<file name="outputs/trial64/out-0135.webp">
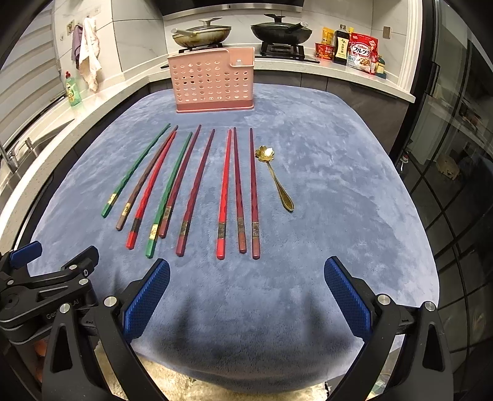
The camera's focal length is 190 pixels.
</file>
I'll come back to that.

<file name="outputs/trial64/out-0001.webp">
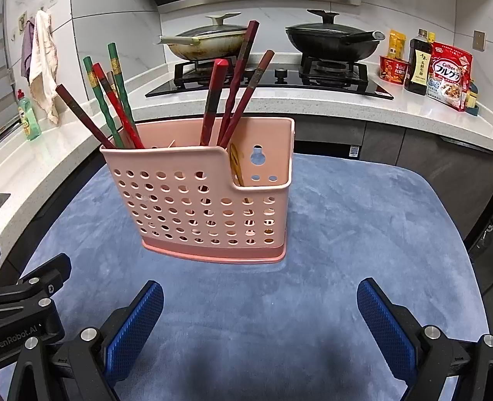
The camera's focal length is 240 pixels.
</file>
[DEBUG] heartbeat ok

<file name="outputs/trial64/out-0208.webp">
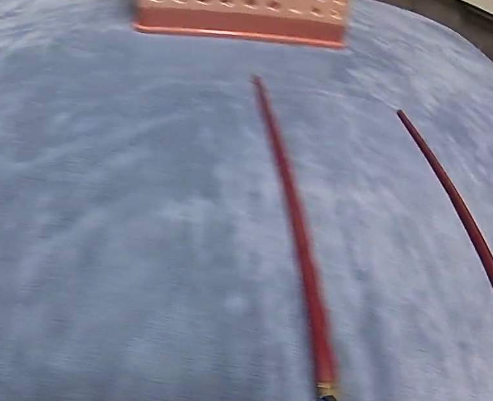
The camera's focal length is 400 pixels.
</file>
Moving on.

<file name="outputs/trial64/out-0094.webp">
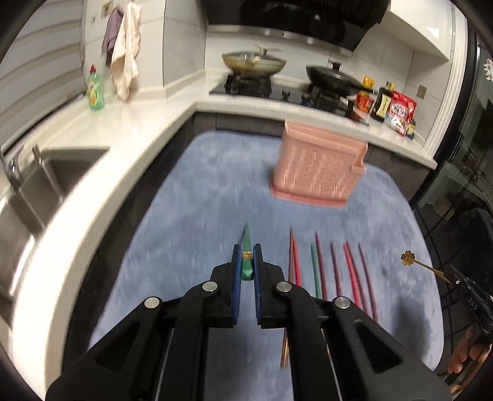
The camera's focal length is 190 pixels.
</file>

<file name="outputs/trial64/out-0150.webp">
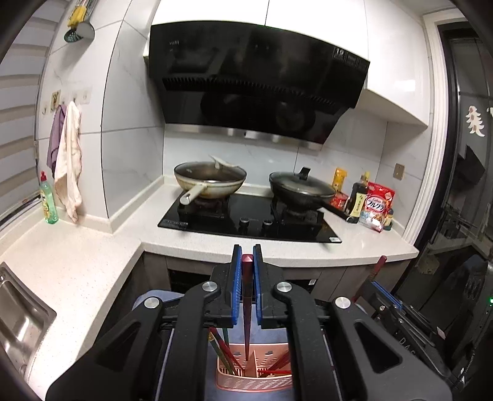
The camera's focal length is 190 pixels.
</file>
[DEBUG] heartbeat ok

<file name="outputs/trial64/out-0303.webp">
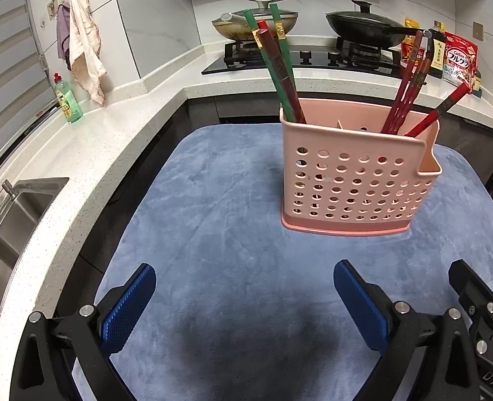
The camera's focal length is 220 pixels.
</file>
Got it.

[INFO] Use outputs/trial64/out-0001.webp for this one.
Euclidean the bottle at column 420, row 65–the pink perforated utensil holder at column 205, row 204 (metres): 0.92
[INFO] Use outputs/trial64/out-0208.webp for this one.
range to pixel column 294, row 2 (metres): 0.31
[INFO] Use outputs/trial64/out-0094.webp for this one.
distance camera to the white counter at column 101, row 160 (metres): 0.33
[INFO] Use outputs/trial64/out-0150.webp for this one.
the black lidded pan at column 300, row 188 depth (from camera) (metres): 0.75
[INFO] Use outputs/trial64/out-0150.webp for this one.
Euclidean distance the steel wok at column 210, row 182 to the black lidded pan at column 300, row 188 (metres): 0.36
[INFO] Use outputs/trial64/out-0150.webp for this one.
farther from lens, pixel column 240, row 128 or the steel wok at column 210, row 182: pixel column 240, row 128
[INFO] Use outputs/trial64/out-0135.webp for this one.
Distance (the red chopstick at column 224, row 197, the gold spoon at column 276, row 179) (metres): 0.07
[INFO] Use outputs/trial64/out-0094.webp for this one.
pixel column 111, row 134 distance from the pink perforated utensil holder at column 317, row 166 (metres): 0.55
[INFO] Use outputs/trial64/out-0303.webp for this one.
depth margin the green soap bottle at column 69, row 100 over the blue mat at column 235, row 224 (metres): 0.27
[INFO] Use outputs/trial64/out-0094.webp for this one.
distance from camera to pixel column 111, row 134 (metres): 0.42
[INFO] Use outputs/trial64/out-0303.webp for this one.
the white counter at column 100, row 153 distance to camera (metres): 0.37
